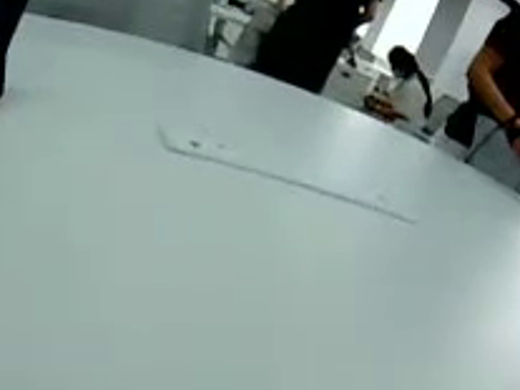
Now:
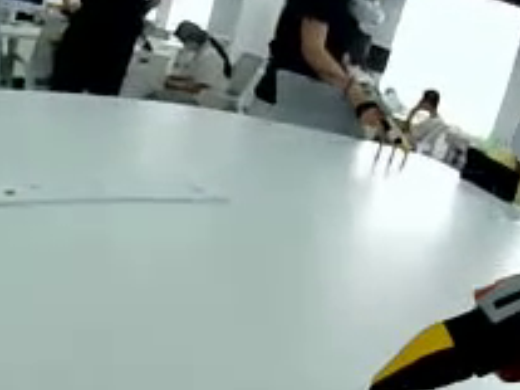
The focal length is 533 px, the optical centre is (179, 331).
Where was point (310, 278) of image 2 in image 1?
[481, 325]
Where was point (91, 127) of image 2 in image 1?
[282, 110]
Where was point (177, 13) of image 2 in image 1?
[386, 39]
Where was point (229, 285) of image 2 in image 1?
[402, 306]
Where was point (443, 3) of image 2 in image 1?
out of view
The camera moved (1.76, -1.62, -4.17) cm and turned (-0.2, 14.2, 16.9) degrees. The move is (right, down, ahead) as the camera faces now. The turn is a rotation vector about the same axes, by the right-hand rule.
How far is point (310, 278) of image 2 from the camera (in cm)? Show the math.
In image 1: (481, 325)
Lens distortion: too large to triangulate
Estimated depth: about 50.5 cm
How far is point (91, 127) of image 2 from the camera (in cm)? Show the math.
In image 1: (282, 110)
Lens distortion: too large to triangulate
Estimated depth: about 82.7 cm
